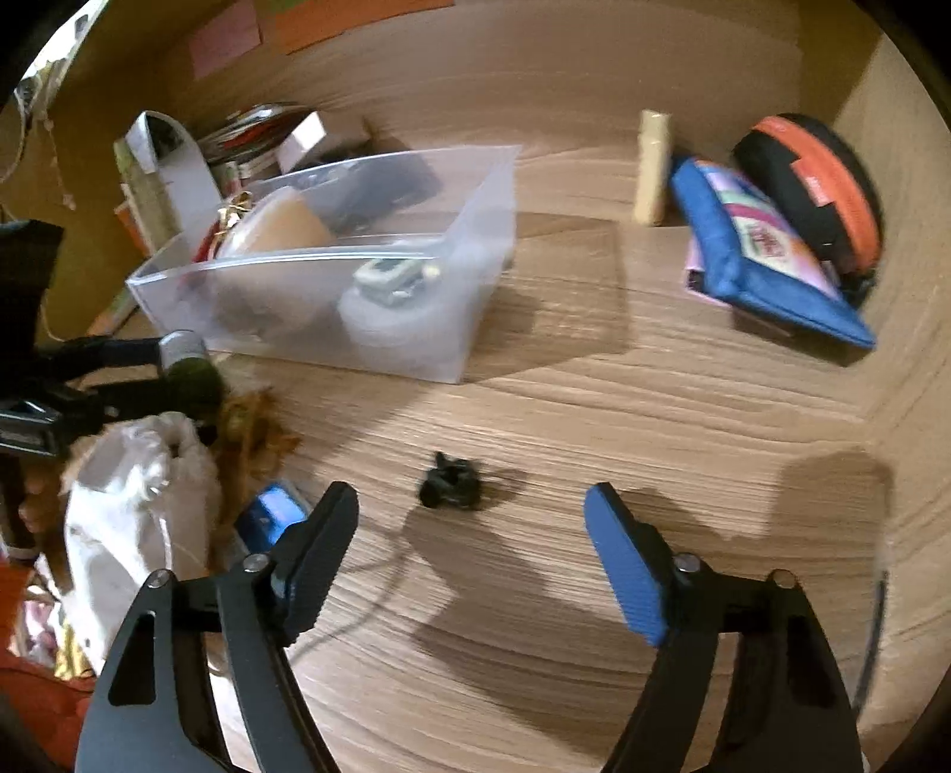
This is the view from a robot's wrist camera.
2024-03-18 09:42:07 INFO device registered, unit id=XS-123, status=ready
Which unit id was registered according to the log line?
XS-123

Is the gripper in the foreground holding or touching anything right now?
No, there is nothing between its fingers.

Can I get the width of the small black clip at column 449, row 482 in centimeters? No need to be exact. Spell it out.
Two centimetres.

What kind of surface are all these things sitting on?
A wood-grain surface

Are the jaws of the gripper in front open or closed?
Open

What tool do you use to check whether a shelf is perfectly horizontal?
A spirit level

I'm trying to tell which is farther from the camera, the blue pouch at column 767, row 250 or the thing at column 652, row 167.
The thing at column 652, row 167.

